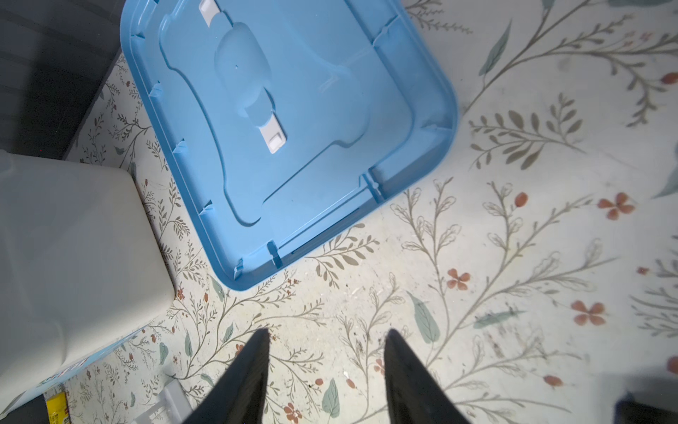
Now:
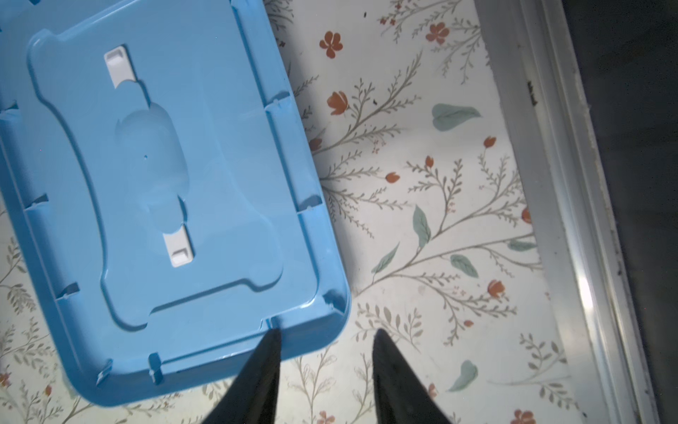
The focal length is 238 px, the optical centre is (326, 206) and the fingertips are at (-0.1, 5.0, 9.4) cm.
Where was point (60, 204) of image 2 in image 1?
[191, 139]
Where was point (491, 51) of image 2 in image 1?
out of view
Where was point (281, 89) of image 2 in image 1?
out of view
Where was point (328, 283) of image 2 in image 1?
[426, 110]
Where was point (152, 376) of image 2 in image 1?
[272, 260]
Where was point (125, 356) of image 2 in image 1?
[250, 250]
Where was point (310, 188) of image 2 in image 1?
[382, 15]
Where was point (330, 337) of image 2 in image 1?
[437, 172]
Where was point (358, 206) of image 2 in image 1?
[442, 7]
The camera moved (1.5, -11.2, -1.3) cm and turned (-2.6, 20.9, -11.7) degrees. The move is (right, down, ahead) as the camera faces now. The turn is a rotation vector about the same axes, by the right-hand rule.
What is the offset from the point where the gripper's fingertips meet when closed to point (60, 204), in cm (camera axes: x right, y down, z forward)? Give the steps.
Match in image 1: (191, 139)
Lens distortion: small
With the camera's turn undone = (191, 139) rotated by (2.6, -20.9, 11.7) degrees = (61, 54)
Shift in y = 54 - 204 = -150 px
Pixels from centre = 54 - 206 = -152 px
Depth = (focal length * move down - pixels from centre * move ahead) / shift = (238 * (-11.2) - (-152) * (-1.3)) / (-150) = (-2665.6 - 197.6) / (-150) = -2863.2 / (-150) = 19.1 cm
Right of the camera = (x - centre x) * depth / focal length = (60 - 326) * 19.1 / 238 = -21.3 cm
Down from the camera = (y - centre y) * depth / focal length = (204 - 206) * 19.1 / 238 = -0.2 cm
From the fingertips = (right, down, depth) - fingertips = (-21.3, -0.2, 19.1) - (-0.1, 5.0, 9.4) = (-21.2, -5.2, 9.7) cm
Is that point where the fingertips would close? no
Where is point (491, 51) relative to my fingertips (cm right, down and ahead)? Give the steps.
Match in image 1: out of view, so can't triangulate
Depth: about 16.4 cm
Right of the camera: about 11.4 cm
Down from the camera: about -10.1 cm
From the fingertips = (right, down, depth) - fingertips = (11.4, -10.1, 16.4) - (-0.1, 5.0, 9.4) = (11.5, -15.1, 7.0) cm
Is that point where the fingertips would close? no
